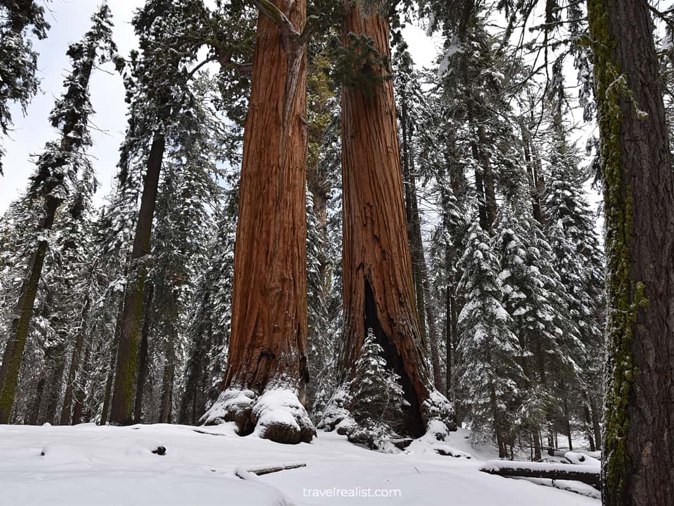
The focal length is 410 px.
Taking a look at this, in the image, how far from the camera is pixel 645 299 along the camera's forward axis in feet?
6.46

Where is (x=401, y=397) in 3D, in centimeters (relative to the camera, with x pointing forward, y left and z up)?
(552, -88, -196)

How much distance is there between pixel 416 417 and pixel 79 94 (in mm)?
16281

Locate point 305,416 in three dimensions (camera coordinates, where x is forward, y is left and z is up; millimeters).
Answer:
(4407, 334, -1756)

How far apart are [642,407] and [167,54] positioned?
12584mm

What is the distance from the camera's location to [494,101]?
200 inches

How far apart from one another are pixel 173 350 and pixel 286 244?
1387cm

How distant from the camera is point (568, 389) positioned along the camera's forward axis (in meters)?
11.6

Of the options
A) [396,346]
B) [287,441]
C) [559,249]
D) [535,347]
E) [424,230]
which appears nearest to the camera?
[287,441]

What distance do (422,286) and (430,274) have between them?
461 centimetres

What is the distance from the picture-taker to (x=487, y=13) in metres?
5.21

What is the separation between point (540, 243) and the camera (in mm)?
12769

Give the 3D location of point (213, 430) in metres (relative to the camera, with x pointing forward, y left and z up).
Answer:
(4.05, 1.21, -1.75)

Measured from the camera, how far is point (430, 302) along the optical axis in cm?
1572

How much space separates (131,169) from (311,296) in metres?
7.53

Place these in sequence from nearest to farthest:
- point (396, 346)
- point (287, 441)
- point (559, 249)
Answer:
point (287, 441) → point (396, 346) → point (559, 249)

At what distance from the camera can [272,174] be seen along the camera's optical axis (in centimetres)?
587

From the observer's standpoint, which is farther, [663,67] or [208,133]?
[208,133]

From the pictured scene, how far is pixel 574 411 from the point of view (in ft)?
40.1

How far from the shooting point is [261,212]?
573 centimetres

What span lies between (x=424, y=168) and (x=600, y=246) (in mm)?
10477

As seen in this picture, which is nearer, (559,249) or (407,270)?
(407,270)

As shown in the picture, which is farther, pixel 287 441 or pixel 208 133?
pixel 208 133
